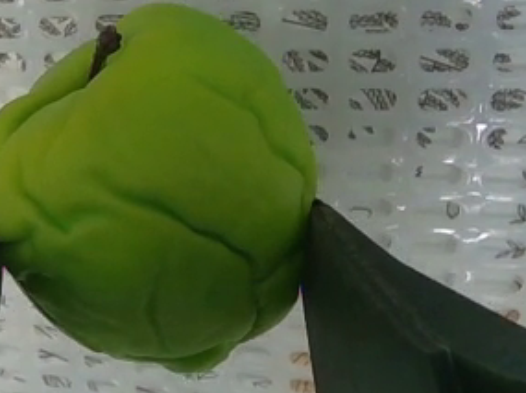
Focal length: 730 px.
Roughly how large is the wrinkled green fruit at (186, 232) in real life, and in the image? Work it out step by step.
Real size ≈ 6.4 cm
Edge pixels: (64, 57), (257, 334)
Apparent size = sqrt((257 - 64)^2 + (334 - 57)^2) = 338 px
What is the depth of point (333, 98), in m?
0.177
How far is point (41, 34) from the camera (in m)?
0.193
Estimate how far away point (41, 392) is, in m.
0.238
